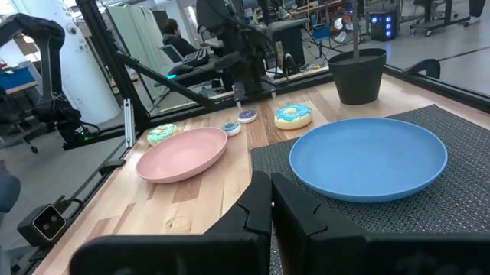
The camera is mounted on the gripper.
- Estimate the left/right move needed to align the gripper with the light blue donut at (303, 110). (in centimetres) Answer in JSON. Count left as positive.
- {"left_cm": -10.8}
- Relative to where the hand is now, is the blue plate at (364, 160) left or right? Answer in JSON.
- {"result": "right"}
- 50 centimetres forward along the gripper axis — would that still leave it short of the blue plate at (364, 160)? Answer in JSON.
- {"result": false}
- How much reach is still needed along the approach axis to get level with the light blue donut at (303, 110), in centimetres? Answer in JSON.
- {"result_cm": 42.3}
